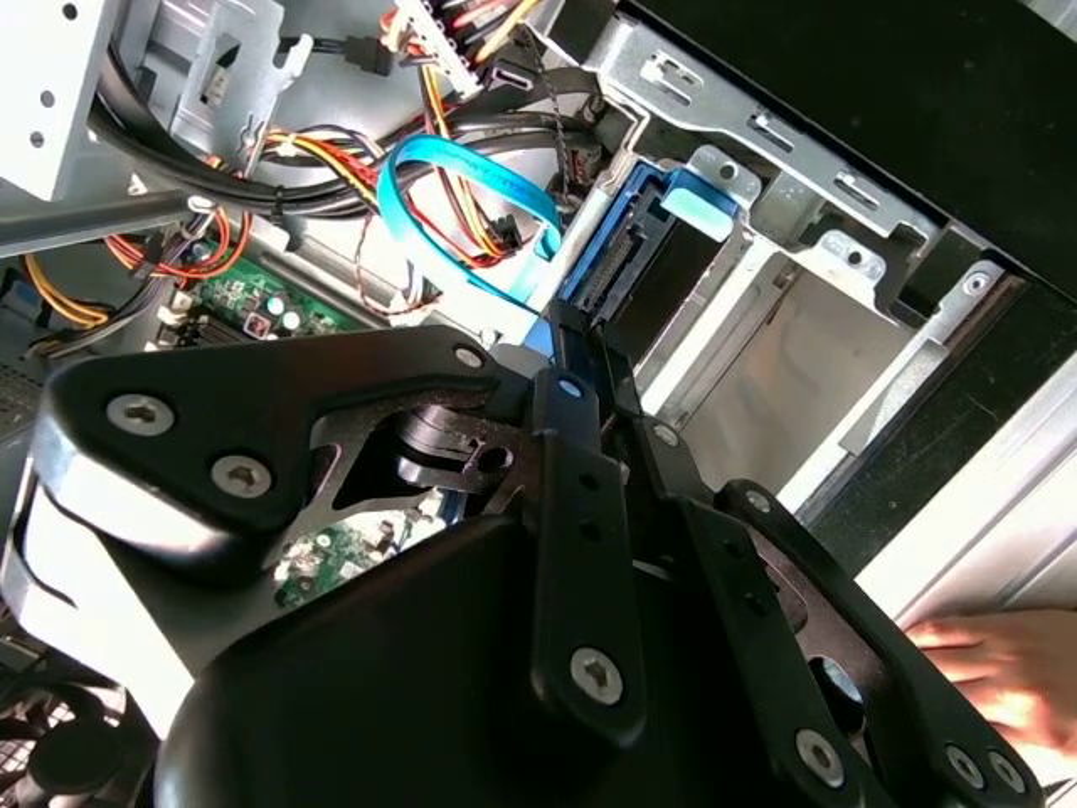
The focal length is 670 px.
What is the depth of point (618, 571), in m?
0.080
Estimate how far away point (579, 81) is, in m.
0.231
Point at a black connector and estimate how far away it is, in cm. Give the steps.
Pixel: (364, 51)
Endpoints: (344, 42), (391, 65)
Span in pixels = sqrt((391 - 344)^2 + (65 - 42)^2) = 52 px
Physical span ≈ 2.1 cm
Depth = focal length * physical span / span in pixels = 670 * 2.1 / 52 = 27.1 cm
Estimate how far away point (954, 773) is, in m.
0.078
